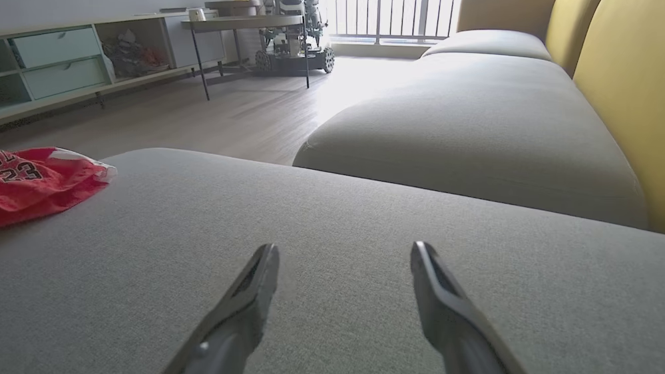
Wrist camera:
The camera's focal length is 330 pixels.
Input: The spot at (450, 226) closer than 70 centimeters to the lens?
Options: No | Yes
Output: Yes
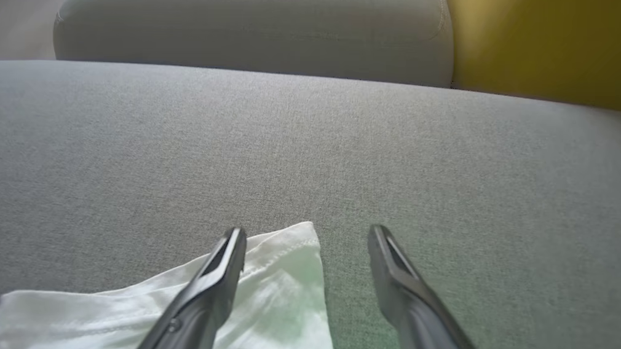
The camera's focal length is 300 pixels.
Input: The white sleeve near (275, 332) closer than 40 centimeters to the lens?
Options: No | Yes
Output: Yes
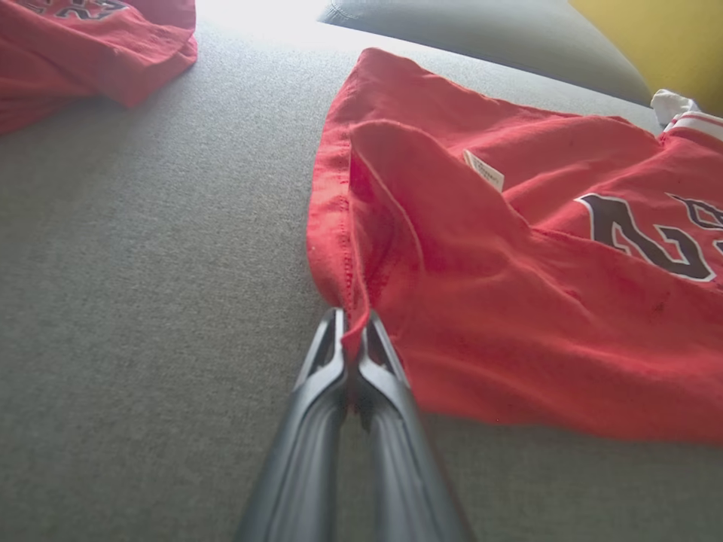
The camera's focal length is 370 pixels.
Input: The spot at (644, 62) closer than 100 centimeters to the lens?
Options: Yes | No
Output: Yes
